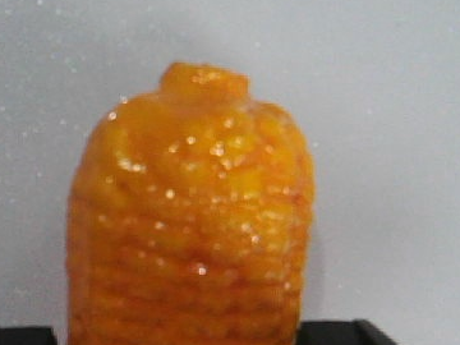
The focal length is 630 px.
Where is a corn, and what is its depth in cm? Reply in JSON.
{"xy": [192, 193], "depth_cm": 9.2}
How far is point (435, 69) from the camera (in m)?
0.143
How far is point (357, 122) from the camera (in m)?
0.143
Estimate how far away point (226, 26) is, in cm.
14.0
